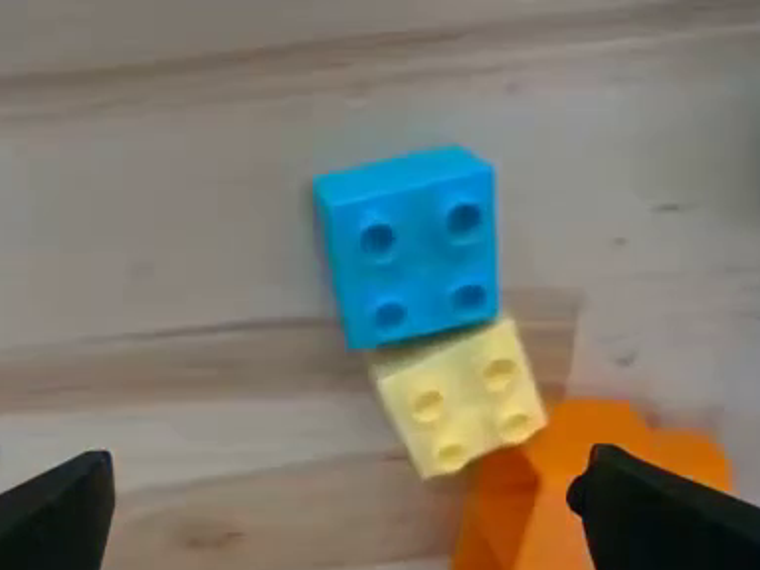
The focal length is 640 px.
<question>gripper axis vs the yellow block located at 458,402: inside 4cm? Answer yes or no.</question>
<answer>Yes.</answer>
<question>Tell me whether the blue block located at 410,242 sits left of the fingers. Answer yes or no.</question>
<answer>No.</answer>
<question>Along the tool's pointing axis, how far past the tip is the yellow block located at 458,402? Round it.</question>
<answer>0.03m.</answer>
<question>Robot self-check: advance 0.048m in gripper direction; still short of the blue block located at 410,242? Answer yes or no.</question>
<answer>No.</answer>
